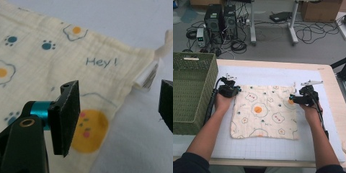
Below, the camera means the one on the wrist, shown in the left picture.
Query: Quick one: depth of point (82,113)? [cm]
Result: It's 13.6 cm away.
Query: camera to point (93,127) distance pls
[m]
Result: 0.129 m from the camera.
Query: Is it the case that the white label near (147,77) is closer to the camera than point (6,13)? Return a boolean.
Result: True
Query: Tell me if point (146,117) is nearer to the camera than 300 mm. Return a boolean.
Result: True
